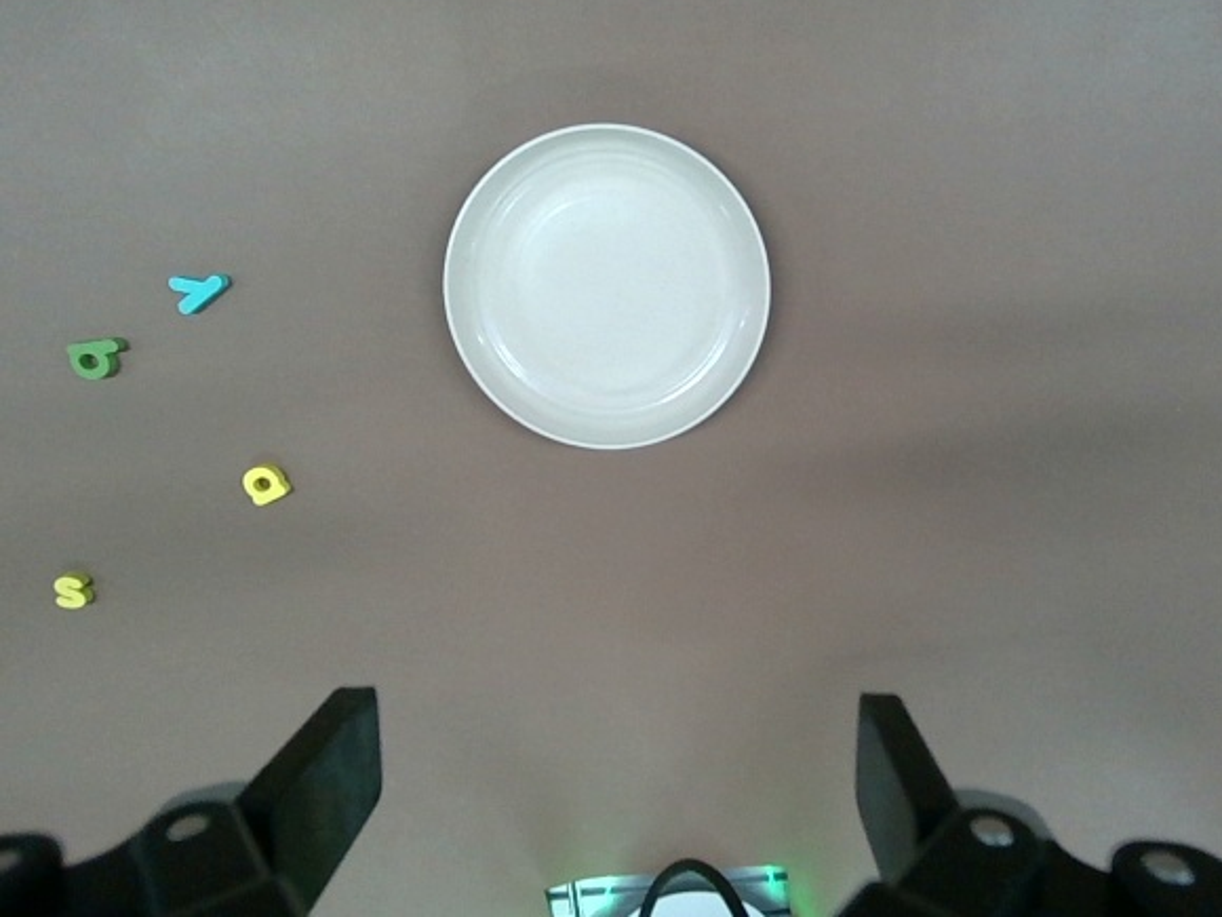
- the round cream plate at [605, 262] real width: 198 millimetres.
